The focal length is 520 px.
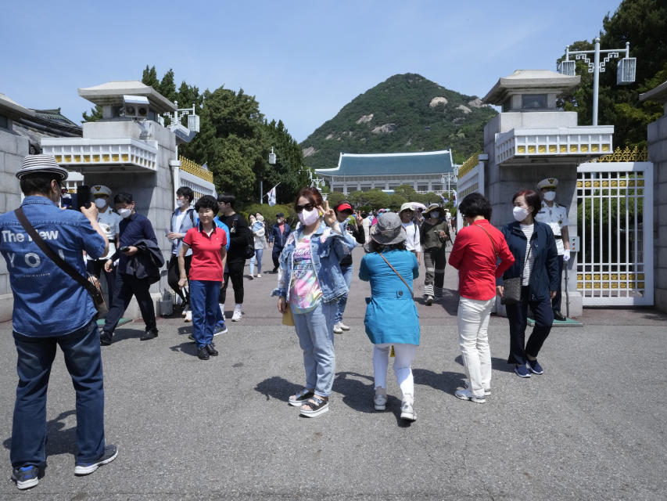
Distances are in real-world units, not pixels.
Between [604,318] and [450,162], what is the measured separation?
7191 cm

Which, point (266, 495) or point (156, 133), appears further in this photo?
point (156, 133)

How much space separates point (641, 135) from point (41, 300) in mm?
18327

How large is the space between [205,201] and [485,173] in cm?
487

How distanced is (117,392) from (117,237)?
9.41 feet

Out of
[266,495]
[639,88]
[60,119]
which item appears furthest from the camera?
[60,119]

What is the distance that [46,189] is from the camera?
327 cm

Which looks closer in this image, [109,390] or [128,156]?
[109,390]

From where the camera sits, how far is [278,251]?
551 inches

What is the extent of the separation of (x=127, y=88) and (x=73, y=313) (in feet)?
19.7

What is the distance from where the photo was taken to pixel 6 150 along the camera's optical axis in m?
8.20

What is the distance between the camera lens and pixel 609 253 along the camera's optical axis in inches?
330

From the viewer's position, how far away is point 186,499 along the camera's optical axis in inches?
115

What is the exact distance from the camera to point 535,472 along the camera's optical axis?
125 inches

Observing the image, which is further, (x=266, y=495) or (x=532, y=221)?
(x=532, y=221)

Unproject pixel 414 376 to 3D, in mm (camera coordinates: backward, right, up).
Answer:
(-5154, 795, -1245)

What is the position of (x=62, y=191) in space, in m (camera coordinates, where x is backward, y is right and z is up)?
(-3.52, -1.82, 0.40)

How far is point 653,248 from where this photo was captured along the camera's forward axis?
27.6 feet

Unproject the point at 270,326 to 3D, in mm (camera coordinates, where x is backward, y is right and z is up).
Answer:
(-7437, -887, -1082)

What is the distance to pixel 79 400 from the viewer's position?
3.25m

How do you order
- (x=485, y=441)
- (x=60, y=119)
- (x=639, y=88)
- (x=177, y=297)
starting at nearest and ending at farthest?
(x=485, y=441) → (x=177, y=297) → (x=639, y=88) → (x=60, y=119)

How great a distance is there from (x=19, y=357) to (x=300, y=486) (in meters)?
1.86

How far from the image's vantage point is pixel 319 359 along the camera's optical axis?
4200 millimetres
